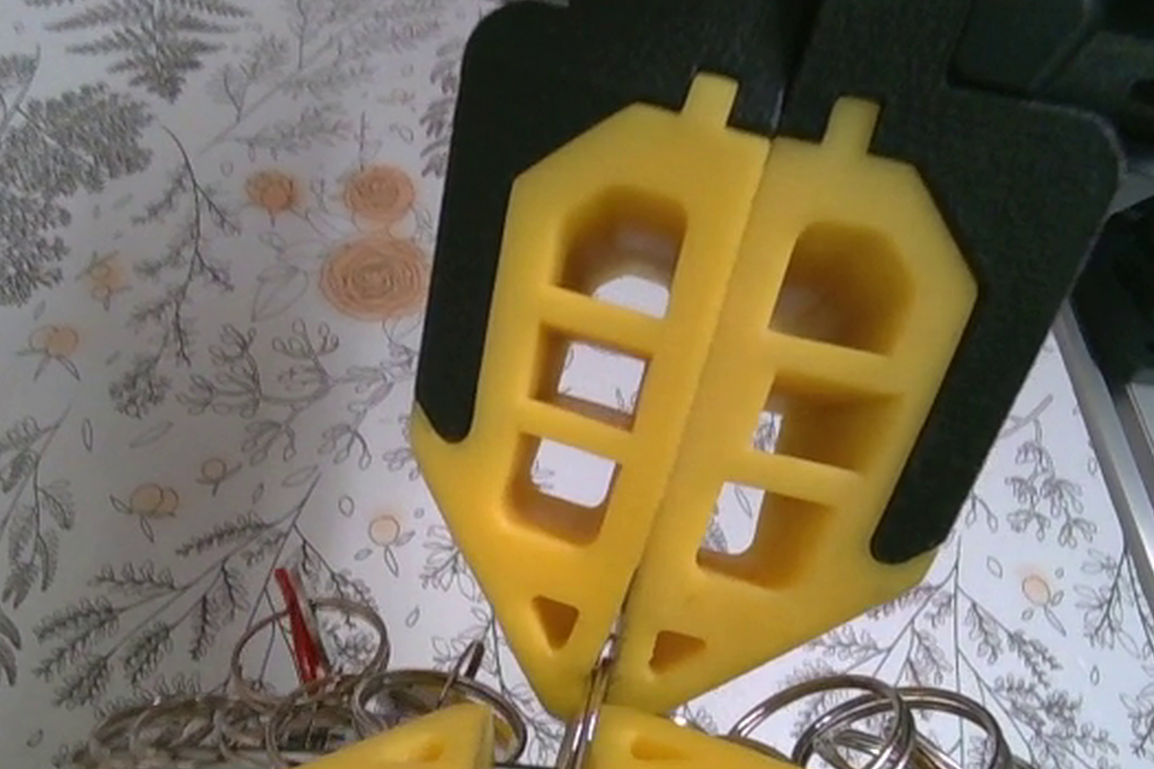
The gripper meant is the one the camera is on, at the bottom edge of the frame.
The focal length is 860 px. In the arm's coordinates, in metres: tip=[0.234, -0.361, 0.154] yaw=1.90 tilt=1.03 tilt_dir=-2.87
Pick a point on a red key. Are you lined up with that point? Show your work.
Red key: at (297, 620)
Spot straight below the gripper: (536, 743)
Offset right in the picture ≈ -0.052 m
Offset up in the picture ≈ 0.063 m
Picture right, in the arm's axes = (cos(yaw), sin(yaw)) = (cos(1.90), sin(1.90)) = (-0.323, 0.946)
Picture up, in the arm's axes = (-sin(yaw), cos(yaw)) = (-0.946, -0.323)
Move = offset right × picture right + offset up × picture up = -0.052 × (-0.323, 0.946) + 0.063 × (-0.946, -0.323) = (-0.043, -0.070) m
New position = tip + move = (0.234, -0.361) + (-0.043, -0.070) = (0.191, -0.431) m
Length of the move = √((-0.043)² + (-0.070)²) = 0.082 m
Lined up (within 0.02 m)? 0.082 ≥ 0.02, so no
